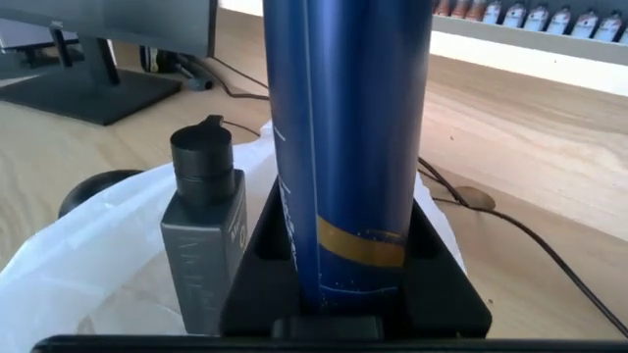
Operator: For this image, is the camera closer to the spot at pixel (457, 201) or not, when compared with the spot at pixel (532, 300)? Return JSON.
Robot: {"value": false}
Operator: What depth would a depth sensor at the camera report for the spot at pixel (547, 334) in mm? Return JSON.
Robot: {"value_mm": 232}
Operator: the camera and the spot at pixel (568, 321) more than 180 mm apart? Return JSON.
Robot: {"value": true}
Operator: Estimate the true distance between the spot at pixel (457, 201) and the spot at pixel (568, 321). I need it in mm. Return JSON.
Robot: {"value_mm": 136}
